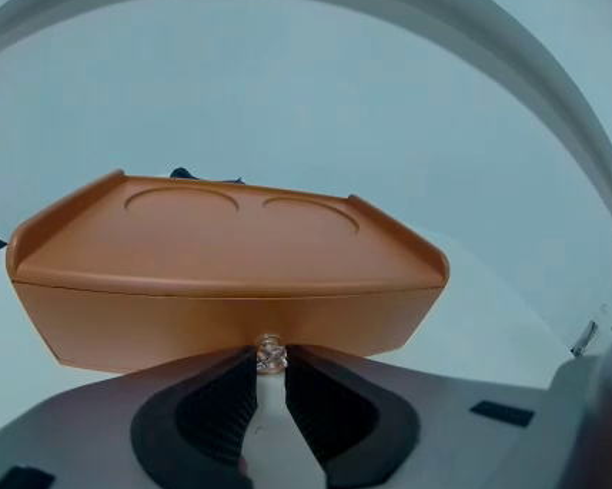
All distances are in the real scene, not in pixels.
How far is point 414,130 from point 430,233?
33.8cm

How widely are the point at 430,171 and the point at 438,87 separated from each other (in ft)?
0.928

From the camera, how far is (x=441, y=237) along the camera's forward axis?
0.573 m

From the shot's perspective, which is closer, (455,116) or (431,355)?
(431,355)

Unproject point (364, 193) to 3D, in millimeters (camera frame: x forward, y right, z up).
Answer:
(719, 199, 172)

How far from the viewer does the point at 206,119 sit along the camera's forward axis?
1.885 ft

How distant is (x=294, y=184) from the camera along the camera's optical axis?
2.281ft

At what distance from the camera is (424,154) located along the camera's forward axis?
2.196 feet

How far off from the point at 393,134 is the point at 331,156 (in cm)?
21.2

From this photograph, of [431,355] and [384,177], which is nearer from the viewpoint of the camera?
[431,355]

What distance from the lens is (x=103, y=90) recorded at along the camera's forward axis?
1.515ft

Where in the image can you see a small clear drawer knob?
[270, 352]

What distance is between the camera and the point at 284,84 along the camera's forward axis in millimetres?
552

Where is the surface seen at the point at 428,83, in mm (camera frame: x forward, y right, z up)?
(564, 411, 507)

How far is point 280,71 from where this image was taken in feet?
1.748

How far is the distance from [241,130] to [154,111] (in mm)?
317

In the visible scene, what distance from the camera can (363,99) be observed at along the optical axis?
585mm
